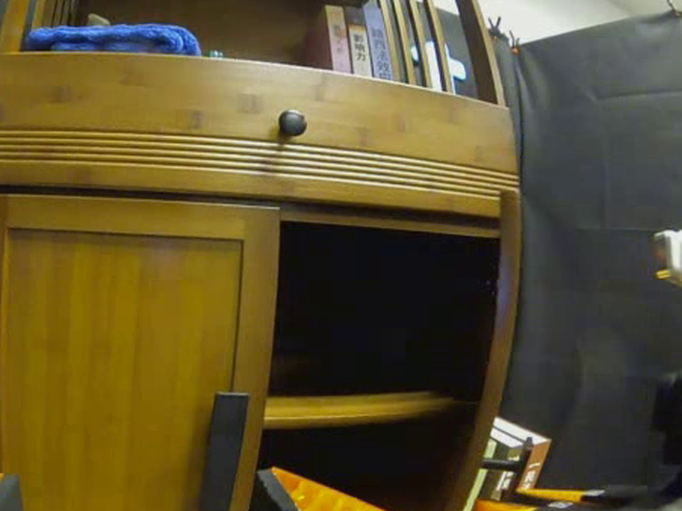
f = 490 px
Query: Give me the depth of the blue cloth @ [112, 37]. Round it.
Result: About 45 centimeters
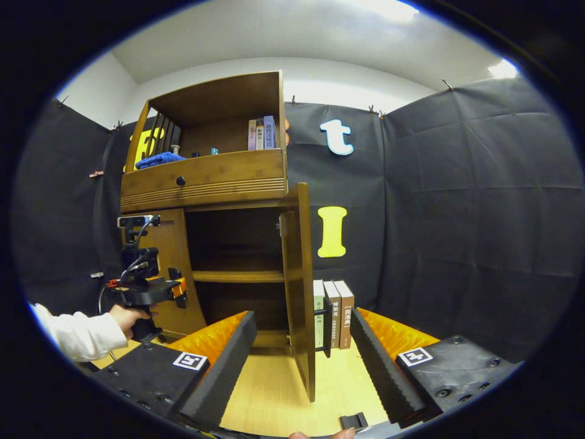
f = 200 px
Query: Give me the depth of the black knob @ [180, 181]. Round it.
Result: About 47 centimeters
